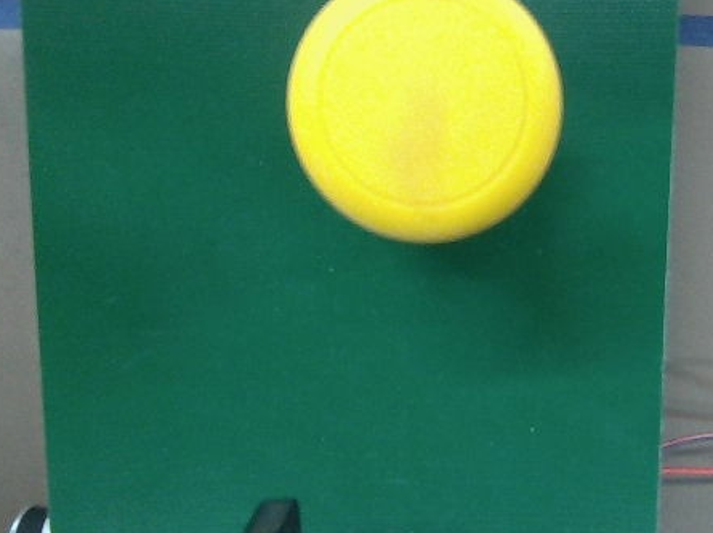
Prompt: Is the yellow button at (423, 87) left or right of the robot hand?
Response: Left

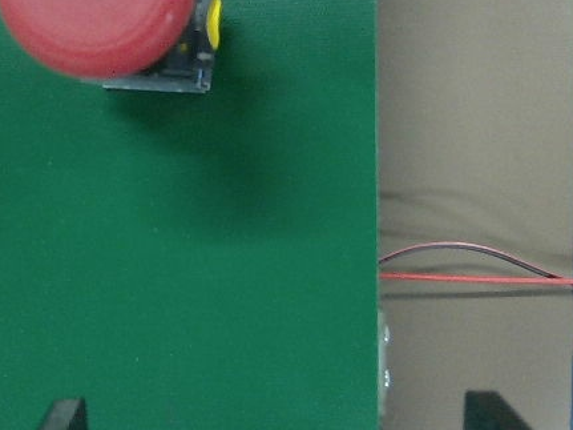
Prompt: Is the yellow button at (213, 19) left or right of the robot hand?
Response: Left

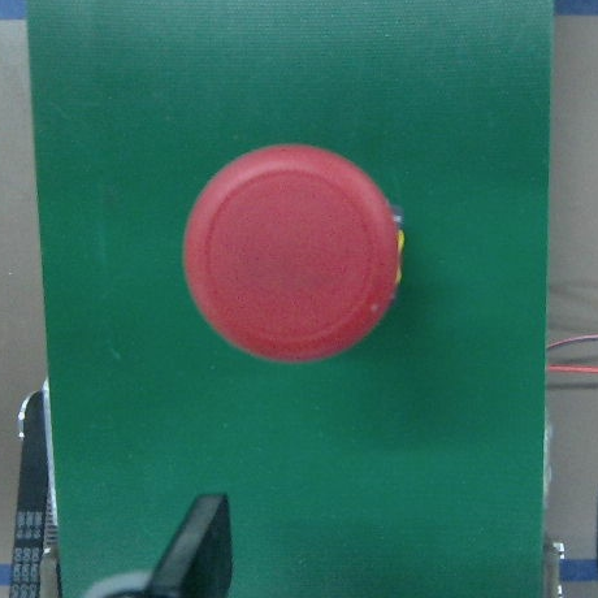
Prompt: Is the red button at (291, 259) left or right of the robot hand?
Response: Left

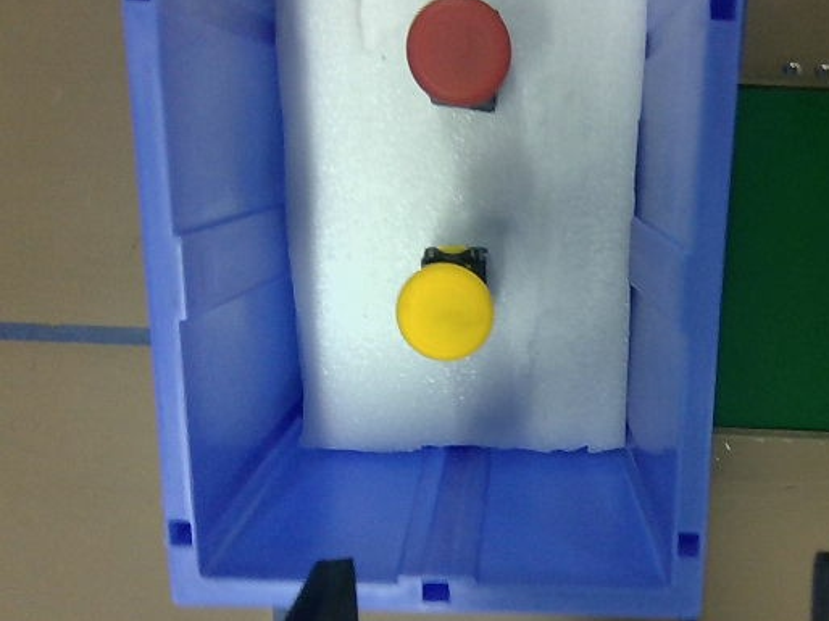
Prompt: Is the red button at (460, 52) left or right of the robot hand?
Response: Left

